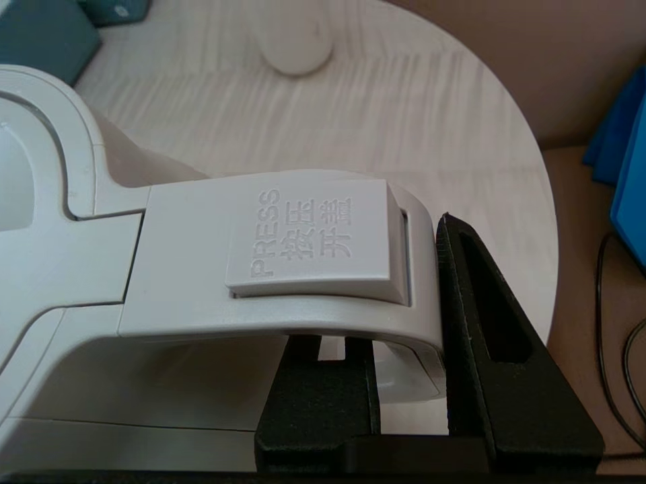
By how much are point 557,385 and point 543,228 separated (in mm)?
261

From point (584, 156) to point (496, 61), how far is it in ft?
0.66

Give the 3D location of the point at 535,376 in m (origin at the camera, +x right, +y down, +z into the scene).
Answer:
(0.038, 0.024, 0.073)

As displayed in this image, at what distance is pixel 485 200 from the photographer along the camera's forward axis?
32.0 cm

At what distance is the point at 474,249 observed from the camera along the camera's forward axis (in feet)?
0.33

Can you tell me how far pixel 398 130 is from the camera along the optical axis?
1.207 feet

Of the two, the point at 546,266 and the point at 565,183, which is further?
the point at 565,183

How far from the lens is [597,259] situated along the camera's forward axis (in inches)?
22.04

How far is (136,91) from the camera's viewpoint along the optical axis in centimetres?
47.2

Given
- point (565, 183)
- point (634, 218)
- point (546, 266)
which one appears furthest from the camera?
point (565, 183)

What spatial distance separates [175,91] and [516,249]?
1.201ft

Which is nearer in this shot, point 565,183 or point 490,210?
point 490,210

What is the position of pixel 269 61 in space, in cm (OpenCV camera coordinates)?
(-5.1, -17.5, 42.5)

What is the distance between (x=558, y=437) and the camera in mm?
62

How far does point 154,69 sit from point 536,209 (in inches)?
16.23

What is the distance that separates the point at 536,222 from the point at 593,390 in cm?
32.7

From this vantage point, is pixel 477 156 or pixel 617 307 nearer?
pixel 477 156

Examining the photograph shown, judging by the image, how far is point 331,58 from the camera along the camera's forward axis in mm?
426

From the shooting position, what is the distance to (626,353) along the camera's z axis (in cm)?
50.1

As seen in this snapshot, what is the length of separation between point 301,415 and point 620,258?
25.05 inches

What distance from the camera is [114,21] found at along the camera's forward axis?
0.52 m

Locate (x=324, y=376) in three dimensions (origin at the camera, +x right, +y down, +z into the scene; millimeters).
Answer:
(0, 25, 80)

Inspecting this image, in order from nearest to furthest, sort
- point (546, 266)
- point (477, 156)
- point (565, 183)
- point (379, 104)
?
1. point (546, 266)
2. point (477, 156)
3. point (379, 104)
4. point (565, 183)
